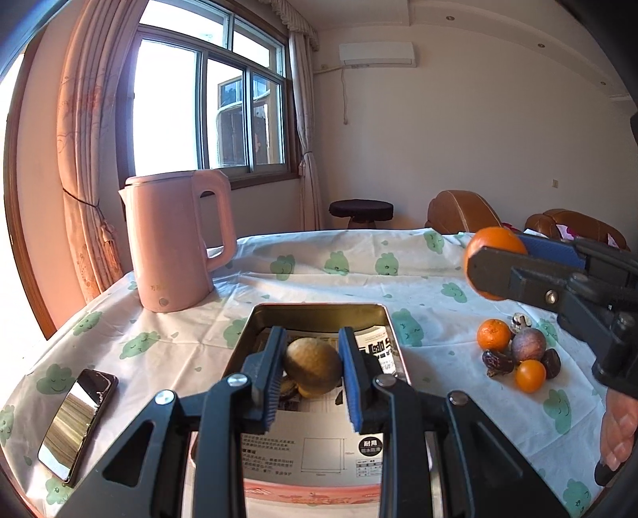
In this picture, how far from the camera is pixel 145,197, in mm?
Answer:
272 millimeters
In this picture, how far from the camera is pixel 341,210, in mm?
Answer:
2070 millimeters
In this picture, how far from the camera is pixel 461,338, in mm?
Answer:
256 millimeters
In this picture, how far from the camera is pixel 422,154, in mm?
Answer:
2079 millimeters
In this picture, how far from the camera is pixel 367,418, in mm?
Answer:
65 millimeters
